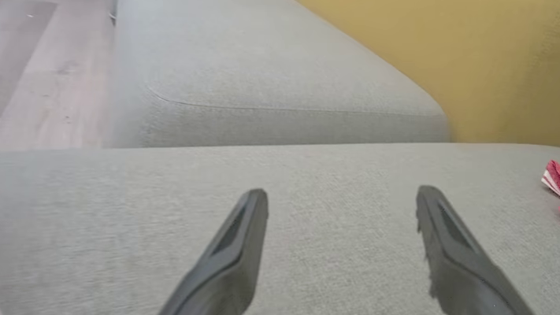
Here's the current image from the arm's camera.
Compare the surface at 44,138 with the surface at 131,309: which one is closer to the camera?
The surface at 131,309
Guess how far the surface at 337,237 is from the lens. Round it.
26 cm
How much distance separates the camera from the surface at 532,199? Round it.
35 cm
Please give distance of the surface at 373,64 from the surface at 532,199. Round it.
50 cm
